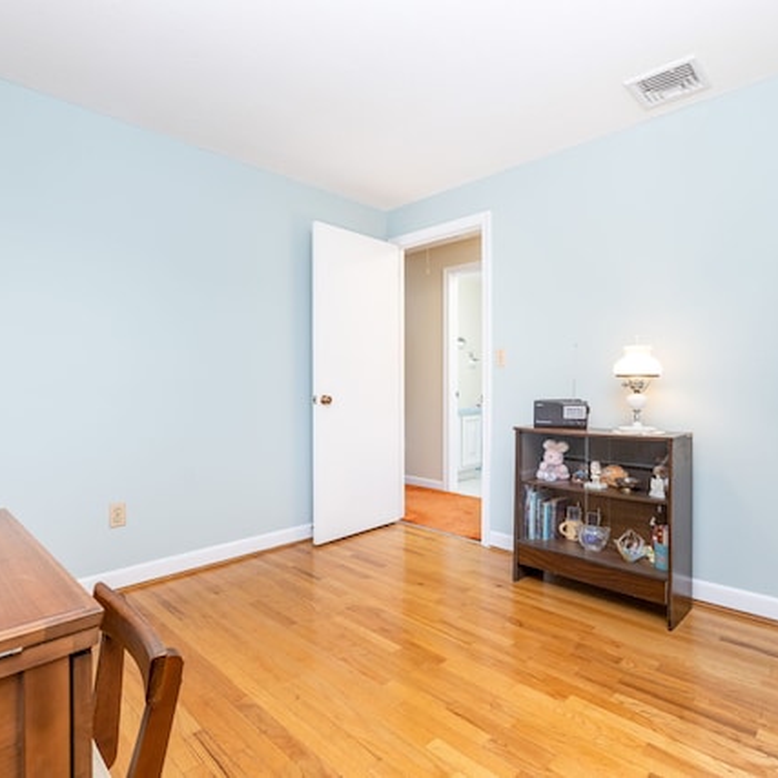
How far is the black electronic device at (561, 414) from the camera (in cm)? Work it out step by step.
Endpoints: (533, 412), (589, 414)
Real span ≈ 28.7 cm
Span in pixels = √((589 − 533)² + (414 − 412)²) = 56 px
Focal length ≈ 500 px
Depth = focal length × real span / span in pixels = 500 × 28.7 / 56 = 256.2 cm
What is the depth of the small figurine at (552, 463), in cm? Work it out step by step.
Endpoints: (552, 439), (552, 481)
Real span ≈ 22.6 cm
Span in pixels = 481 − 439 = 42 px
Depth = focal length × real span / span in pixels = 500 × 22.6 / 42 = 269.0 cm
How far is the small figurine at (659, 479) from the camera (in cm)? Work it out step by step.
Endpoints: (664, 455), (661, 498)
Real span ≈ 19.7 cm
Span in pixels = √((664 − 661)² + (498 − 455)²) = 43 px
Depth = focal length × real span / span in pixels = 500 × 19.7 / 43 = 229.1 cm
